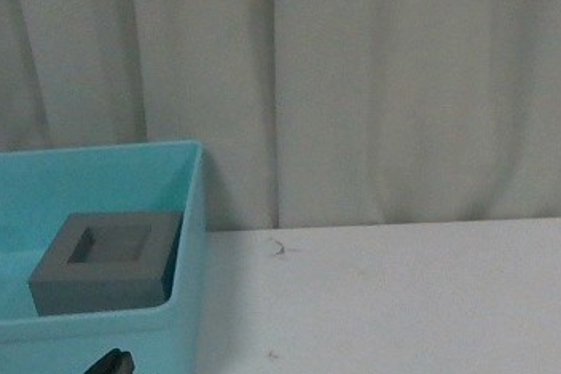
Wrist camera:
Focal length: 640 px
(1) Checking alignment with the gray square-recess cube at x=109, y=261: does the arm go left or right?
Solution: Left
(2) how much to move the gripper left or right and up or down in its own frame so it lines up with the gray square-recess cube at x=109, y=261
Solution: 157 millimeters left, then 190 millimeters down
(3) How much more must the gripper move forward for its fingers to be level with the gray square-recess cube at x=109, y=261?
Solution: 302 millimeters
